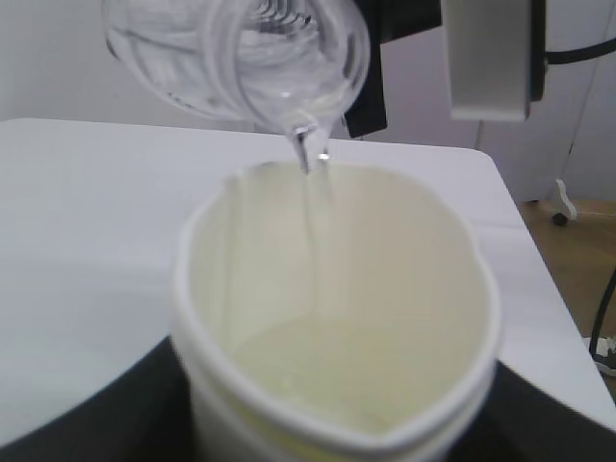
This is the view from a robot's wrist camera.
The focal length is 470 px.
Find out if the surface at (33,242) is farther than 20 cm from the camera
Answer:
Yes.
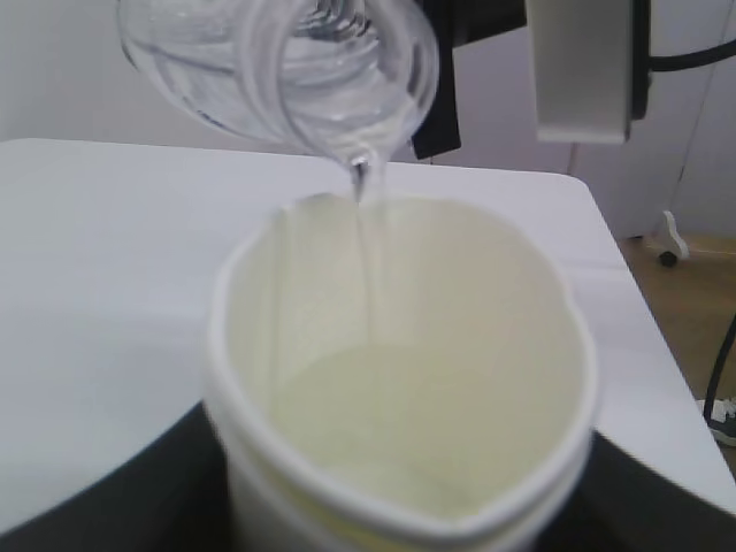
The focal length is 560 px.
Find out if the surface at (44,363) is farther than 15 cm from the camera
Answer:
Yes.
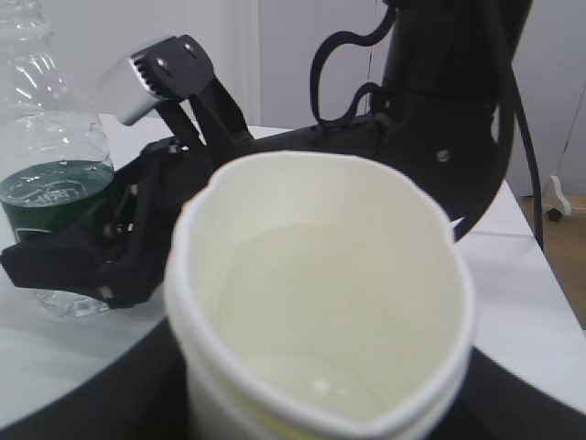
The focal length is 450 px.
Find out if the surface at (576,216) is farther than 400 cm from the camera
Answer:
No.
